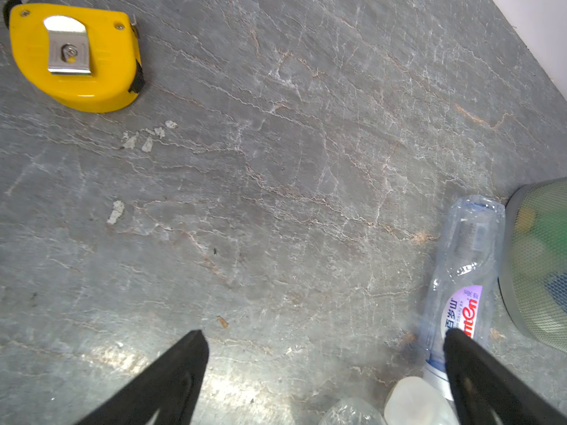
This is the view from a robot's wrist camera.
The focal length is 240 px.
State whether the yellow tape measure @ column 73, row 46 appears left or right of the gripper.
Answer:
Left
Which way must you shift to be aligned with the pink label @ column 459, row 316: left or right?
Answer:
Right
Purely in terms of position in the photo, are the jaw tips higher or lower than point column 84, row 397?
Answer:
Higher
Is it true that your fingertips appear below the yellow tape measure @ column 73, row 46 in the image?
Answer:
Yes
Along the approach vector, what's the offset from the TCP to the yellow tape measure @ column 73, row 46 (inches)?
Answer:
About 4.2 in
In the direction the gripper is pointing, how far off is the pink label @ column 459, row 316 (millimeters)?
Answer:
About 90 mm
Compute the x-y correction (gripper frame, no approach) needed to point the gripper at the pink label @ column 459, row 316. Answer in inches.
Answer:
5.0 in to the right, 3.5 in down
